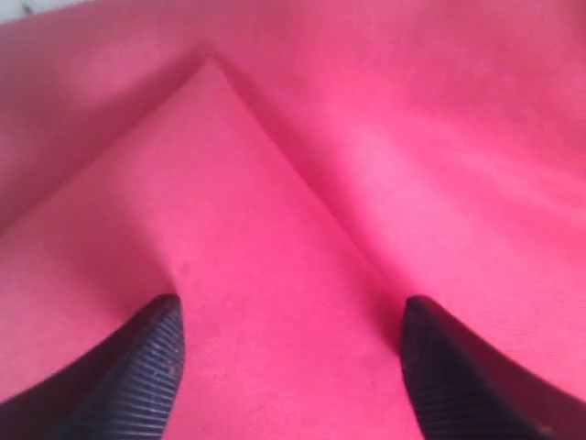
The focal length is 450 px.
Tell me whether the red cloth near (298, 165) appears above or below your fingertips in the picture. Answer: above
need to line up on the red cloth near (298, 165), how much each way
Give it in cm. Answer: right by 0.1 centimeters, then up by 3.6 centimeters
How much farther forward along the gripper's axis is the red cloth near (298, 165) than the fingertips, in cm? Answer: around 3.1 centimeters
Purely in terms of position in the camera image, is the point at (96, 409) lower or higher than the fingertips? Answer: lower
